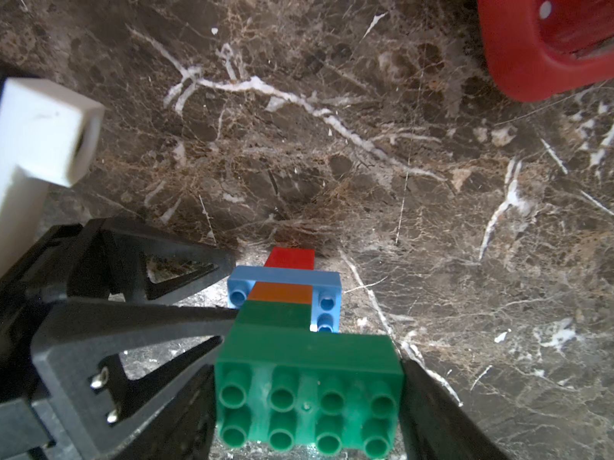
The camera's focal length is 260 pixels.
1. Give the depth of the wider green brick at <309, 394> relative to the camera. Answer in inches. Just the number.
3.4
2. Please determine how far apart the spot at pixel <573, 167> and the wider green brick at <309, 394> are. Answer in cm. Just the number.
22.6
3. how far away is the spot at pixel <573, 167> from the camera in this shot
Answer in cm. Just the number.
17.8
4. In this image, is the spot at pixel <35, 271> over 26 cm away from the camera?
no
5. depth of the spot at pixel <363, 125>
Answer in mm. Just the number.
177
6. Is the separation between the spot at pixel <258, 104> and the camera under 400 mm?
yes
